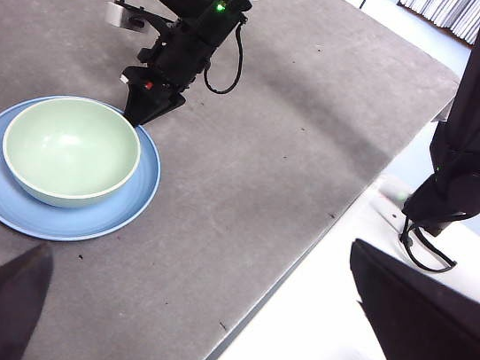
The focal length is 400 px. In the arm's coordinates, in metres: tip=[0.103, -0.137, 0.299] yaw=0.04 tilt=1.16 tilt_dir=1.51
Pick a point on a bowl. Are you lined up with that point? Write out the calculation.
Bowl: pixel (71, 150)
Where the gripper would land if lowered straight down: below the picture
Offset right in the picture ≈ -0.107 m
Offset up in the picture ≈ 0.288 m
Picture right, in the arm's axes = (cos(yaw), sin(yaw)) = (cos(0.04), sin(0.04)) = (0.999, 0.040)
Picture up, in the arm's axes = (-sin(yaw), cos(yaw)) = (-0.040, 0.999)
Move = offset right × picture right + offset up × picture up = -0.107 × (0.999, 0.040) + 0.288 × (-0.040, 0.999) = (-0.118, 0.283) m
New position = tip + move = (0.103, -0.137) + (-0.118, 0.283) = (-0.015, 0.146) m
Distance to move = √((-0.118)² + 0.283²) = 0.307 m
Lined up (within 0.02 m)? 0.307 ≥ 0.02, so no
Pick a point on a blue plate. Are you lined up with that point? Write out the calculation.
Blue plate: pixel (12, 206)
Where the gripper would land if lowered straight down: below the picture
Offset right in the picture ≈ -0.144 m
Offset up in the picture ≈ 0.197 m
Picture right, in the arm's axes = (cos(yaw), sin(yaw)) = (cos(0.04), sin(0.04)) = (0.999, 0.040)
Picture up, in the arm's axes = (-sin(yaw), cos(yaw)) = (-0.040, 0.999)
Move = offset right × picture right + offset up × picture up = -0.144 × (0.999, 0.040) + 0.197 × (-0.040, 0.999) = (-0.152, 0.191) m
New position = tip + move = (0.103, -0.137) + (-0.152, 0.191) = (-0.049, 0.054) m
Distance to move = √((-0.152)² + 0.191²) = 0.244 m
Lined up (within 0.02 m)? 0.244 ≥ 0.02, so no
